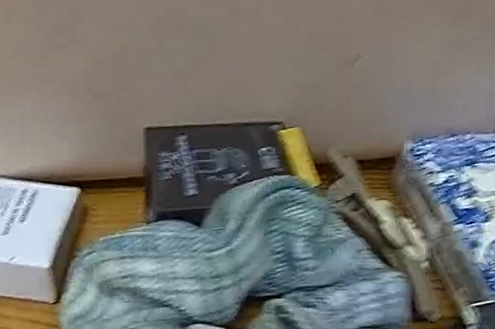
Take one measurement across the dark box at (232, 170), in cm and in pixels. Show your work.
Real size ~ 3.9 cm
Endpoints: (144, 176), (294, 167)
Size in pixels = sqrt((294 - 144)**2 + (176 - 167)**2) = 150 px
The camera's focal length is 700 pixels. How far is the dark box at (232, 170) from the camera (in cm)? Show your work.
Depth = focal length * real size / size in pixels = 700 * 3.9 / 150 = 18.2 cm
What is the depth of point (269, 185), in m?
0.164
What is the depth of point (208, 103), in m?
0.189
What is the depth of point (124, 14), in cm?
16.3
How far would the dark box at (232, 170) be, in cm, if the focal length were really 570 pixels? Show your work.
Depth = focal length * real size / size in pixels = 570 * 3.9 / 150 = 14.8 cm
